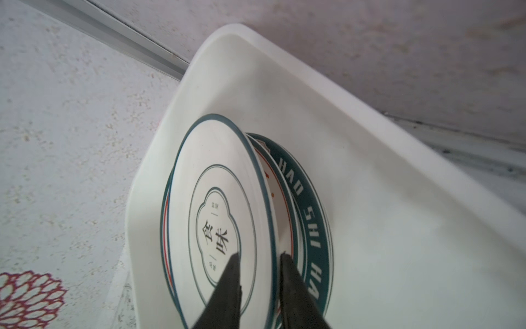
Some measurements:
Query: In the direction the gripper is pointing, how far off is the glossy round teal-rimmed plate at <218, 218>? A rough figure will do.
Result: The glossy round teal-rimmed plate at <218, 218>: 2 in.
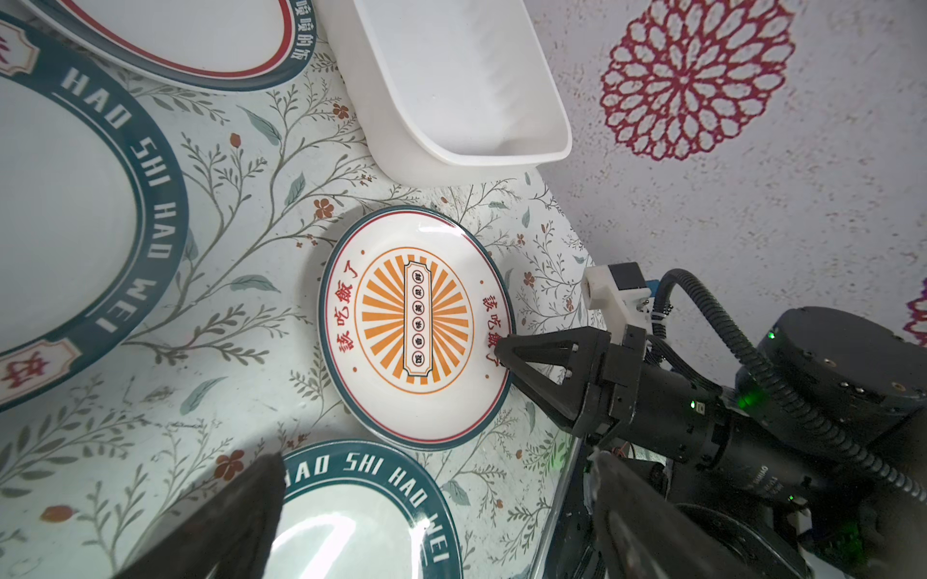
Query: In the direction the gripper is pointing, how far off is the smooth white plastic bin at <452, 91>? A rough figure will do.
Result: The smooth white plastic bin at <452, 91>: 14 in.
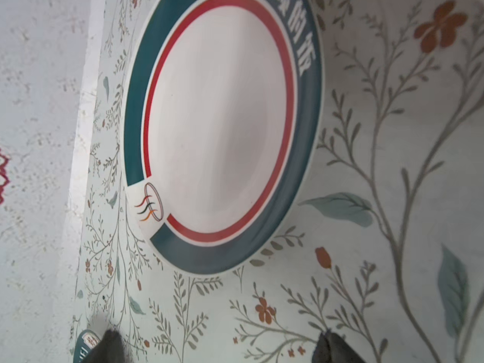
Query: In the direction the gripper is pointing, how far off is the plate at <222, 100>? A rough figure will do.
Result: The plate at <222, 100>: 5 in.
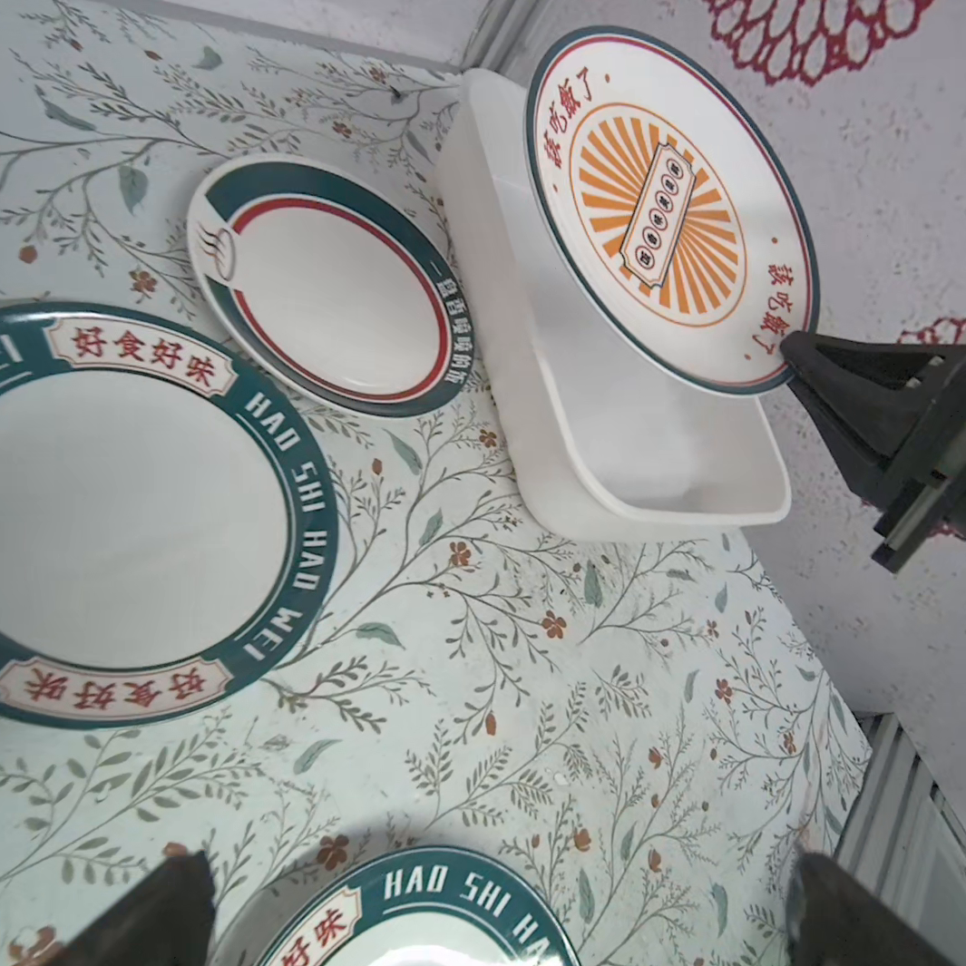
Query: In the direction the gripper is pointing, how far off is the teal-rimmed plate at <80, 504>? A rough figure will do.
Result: The teal-rimmed plate at <80, 504>: 7 in.
